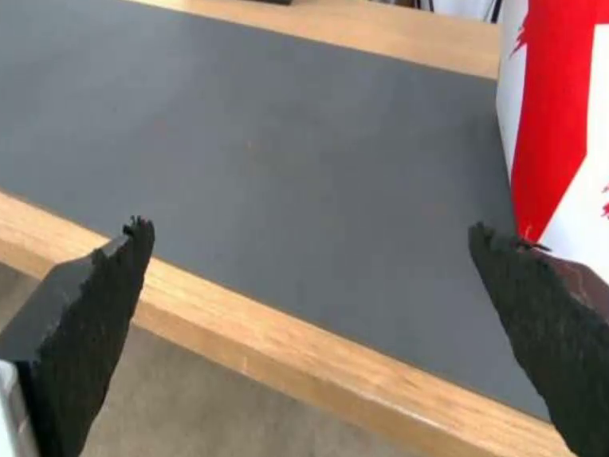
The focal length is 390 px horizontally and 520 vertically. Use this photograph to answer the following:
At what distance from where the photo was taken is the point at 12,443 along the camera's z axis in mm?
60

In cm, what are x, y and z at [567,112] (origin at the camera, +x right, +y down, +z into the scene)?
(15.1, -5.0, 23.5)

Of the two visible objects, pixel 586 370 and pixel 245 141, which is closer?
pixel 586 370

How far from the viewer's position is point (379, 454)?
0.977 m

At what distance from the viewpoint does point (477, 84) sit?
1.674 ft

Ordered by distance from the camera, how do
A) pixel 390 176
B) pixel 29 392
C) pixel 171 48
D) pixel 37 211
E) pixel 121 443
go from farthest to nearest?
pixel 121 443 > pixel 171 48 > pixel 390 176 > pixel 37 211 > pixel 29 392

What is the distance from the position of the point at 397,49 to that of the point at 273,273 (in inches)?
16.67

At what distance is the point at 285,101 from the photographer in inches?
17.02

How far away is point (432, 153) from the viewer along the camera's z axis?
381mm

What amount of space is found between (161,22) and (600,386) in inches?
24.57

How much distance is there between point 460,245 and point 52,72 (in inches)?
17.89

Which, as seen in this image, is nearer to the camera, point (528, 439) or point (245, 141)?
point (528, 439)

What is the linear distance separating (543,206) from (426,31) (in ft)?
1.514

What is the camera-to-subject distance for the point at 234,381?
1086mm

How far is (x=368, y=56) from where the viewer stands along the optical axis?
55.1cm

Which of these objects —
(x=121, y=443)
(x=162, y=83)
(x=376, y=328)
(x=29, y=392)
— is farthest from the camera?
(x=121, y=443)

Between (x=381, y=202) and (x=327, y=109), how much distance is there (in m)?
0.139

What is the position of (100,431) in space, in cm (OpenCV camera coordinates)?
(-51.7, 38.6, 95.3)

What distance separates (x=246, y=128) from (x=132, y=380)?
0.879m

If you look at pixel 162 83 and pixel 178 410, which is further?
pixel 178 410

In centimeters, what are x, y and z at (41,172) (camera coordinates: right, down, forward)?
(-21.8, -3.5, 31.0)

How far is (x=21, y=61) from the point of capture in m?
0.450

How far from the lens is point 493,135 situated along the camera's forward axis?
417 millimetres
